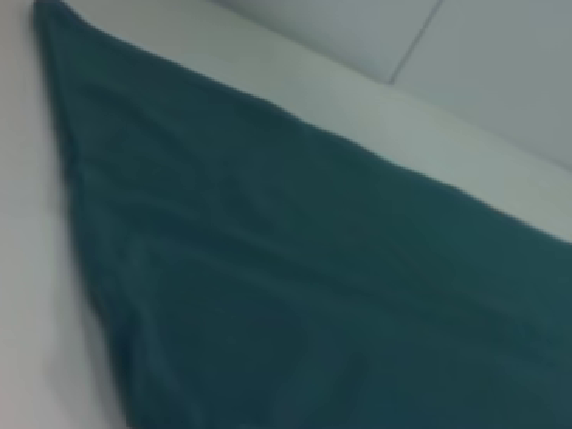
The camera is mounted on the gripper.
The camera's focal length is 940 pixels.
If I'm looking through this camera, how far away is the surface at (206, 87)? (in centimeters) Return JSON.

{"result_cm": 65}

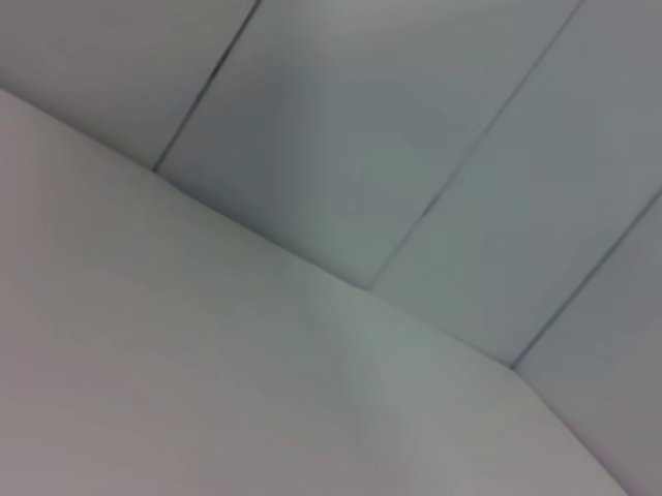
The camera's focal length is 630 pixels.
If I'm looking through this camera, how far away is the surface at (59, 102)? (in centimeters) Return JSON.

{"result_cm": 80}

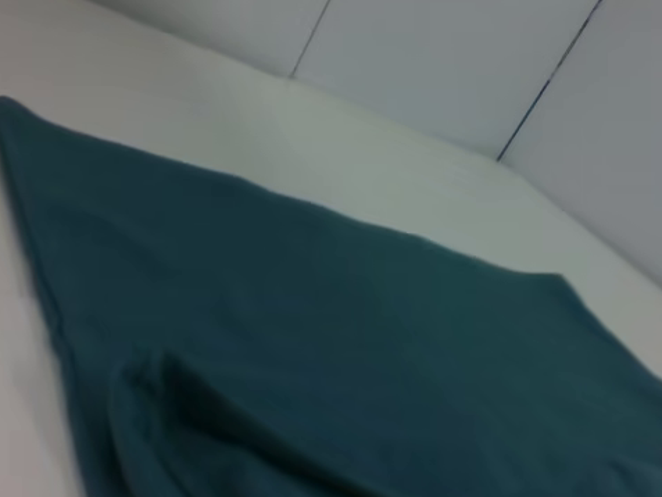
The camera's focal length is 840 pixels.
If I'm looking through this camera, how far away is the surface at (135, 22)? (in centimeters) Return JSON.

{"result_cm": 90}

